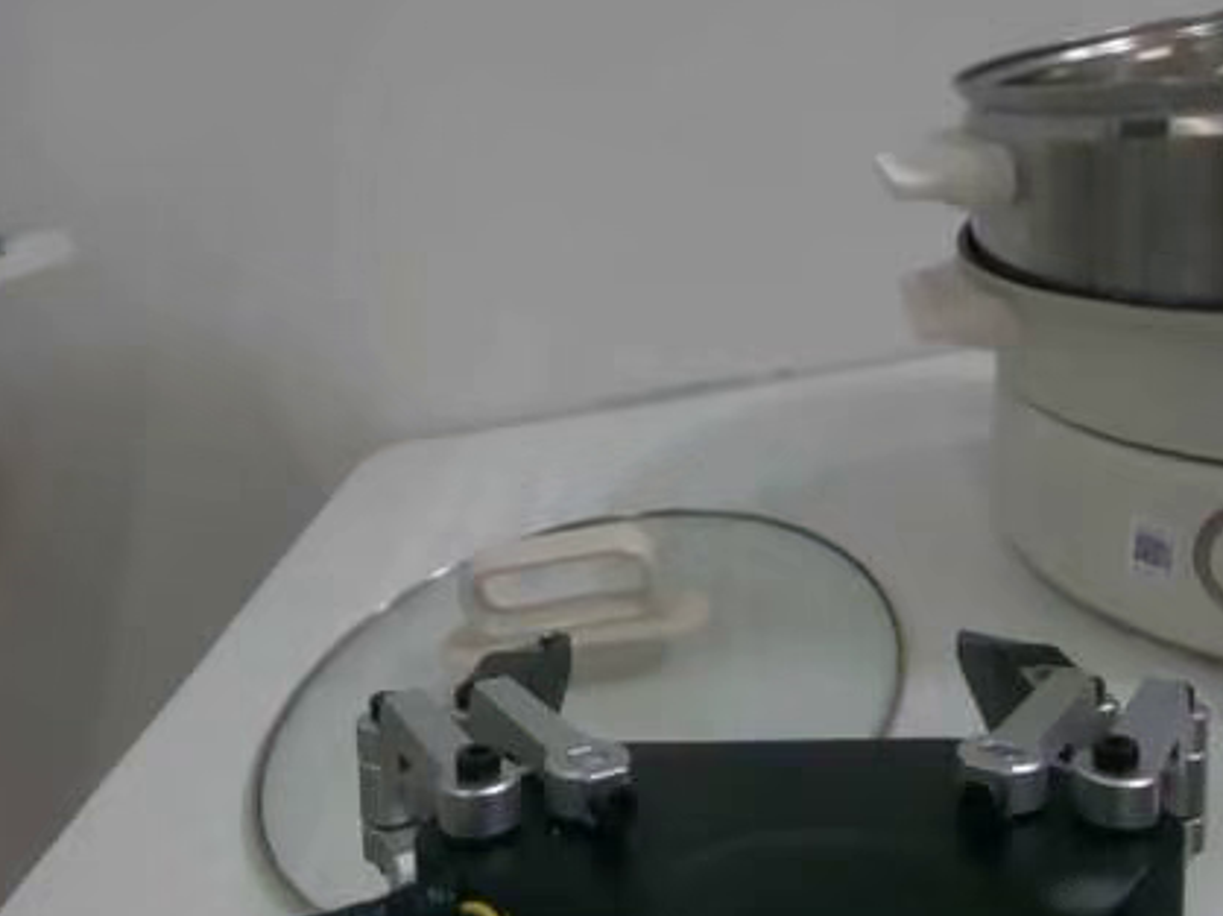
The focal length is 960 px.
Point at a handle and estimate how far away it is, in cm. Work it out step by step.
Pixel: (958, 171)
Opposite edges: (879, 171), (1016, 171)
Size in pixels = 1016 - 879 = 137 px
True size ≈ 5.3 cm
Depth = focal length × true size / size in pixels = 960 × 5.3 / 137 = 37.1 cm
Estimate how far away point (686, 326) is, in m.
0.716
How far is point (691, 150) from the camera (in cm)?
66.5
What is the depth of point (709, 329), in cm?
71.7
